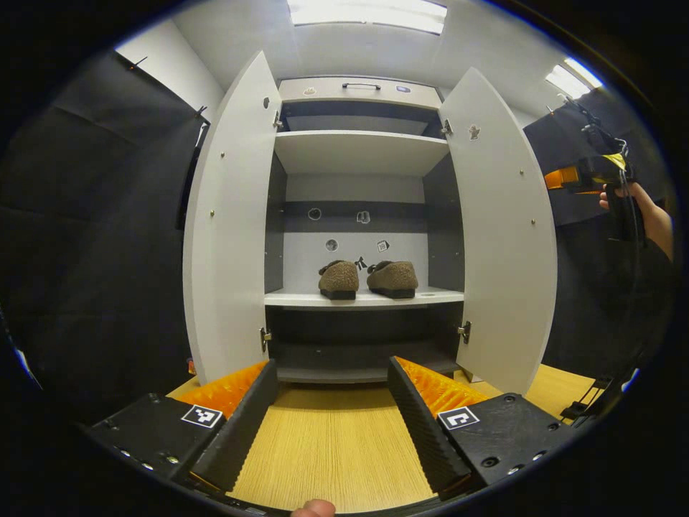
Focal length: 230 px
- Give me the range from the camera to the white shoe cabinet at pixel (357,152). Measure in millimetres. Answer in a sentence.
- The distance between the lens and the white shoe cabinet at pixel (357,152) is 587 mm.
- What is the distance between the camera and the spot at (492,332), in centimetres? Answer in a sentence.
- From where the picture was taken, the spot at (492,332) is about 34.6 cm away.
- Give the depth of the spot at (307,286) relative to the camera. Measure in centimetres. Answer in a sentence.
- The range from the camera to the spot at (307,286) is 73.2 cm.
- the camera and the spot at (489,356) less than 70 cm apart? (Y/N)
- Y
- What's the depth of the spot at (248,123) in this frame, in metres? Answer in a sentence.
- The estimated depth of the spot at (248,123) from the camera is 0.308 m.
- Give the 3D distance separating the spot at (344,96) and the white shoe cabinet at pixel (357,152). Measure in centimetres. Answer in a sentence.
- The real-world distance between the spot at (344,96) and the white shoe cabinet at pixel (357,152) is approximately 20.7 cm.
